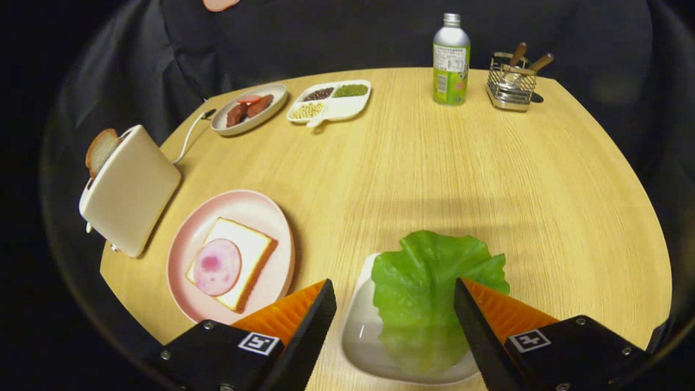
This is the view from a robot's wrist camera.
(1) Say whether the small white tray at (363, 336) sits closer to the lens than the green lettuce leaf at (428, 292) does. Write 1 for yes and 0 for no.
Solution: 0
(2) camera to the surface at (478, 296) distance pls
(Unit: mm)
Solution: 107 mm
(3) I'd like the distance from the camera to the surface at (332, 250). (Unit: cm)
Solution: 24.8 cm
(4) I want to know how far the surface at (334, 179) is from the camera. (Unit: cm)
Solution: 31.2 cm
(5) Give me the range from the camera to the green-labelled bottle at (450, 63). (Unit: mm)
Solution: 291 mm
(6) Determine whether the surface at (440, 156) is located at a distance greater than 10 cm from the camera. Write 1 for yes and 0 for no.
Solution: 1
